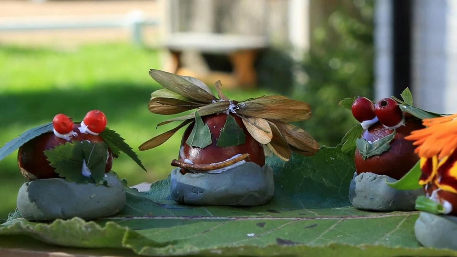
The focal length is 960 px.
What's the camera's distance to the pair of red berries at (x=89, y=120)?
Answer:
Roughly 34.0 cm.
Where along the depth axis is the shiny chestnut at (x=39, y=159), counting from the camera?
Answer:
Roughly 33.5 cm.
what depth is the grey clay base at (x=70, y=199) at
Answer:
Roughly 33.4 cm.
